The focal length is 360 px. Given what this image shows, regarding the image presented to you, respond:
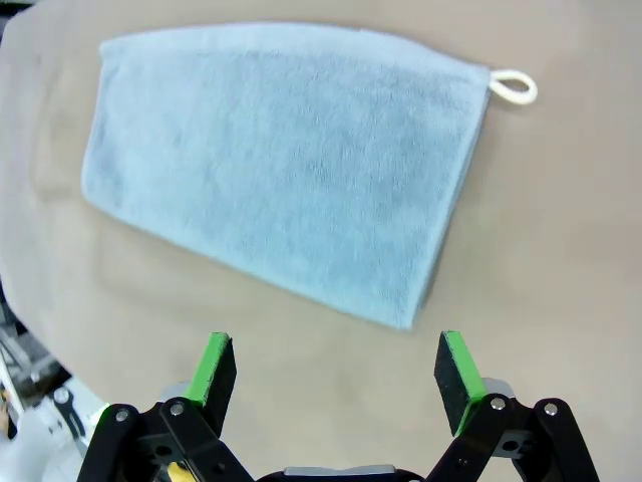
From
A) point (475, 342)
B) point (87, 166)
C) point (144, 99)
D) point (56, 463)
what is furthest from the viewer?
point (56, 463)

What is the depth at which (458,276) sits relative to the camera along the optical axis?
0.221m

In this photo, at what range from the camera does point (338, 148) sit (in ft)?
0.752

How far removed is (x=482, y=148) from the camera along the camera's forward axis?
0.648 feet

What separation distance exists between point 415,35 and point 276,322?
23.2cm

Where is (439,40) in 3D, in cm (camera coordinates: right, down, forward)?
(7.2, -12.6, 18.9)

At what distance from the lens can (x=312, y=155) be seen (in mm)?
237

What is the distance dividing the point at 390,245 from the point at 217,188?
0.460 feet

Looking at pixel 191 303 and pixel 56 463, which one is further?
pixel 56 463

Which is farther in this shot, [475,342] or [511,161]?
[475,342]

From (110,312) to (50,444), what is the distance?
1.578 ft

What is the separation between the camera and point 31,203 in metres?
0.425

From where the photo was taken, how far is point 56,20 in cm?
32.4

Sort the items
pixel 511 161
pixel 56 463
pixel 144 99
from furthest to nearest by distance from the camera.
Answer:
pixel 56 463, pixel 144 99, pixel 511 161

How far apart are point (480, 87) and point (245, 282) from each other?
222 mm

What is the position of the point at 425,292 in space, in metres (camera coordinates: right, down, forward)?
(0.068, 0.030, 0.231)

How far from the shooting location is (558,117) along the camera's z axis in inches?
6.84

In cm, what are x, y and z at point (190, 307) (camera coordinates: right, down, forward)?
(-12.3, 5.6, 32.0)

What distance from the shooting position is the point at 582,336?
0.637 feet

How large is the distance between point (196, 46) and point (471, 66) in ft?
0.691

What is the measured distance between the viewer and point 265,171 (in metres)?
0.253

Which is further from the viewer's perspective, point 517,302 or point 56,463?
point 56,463
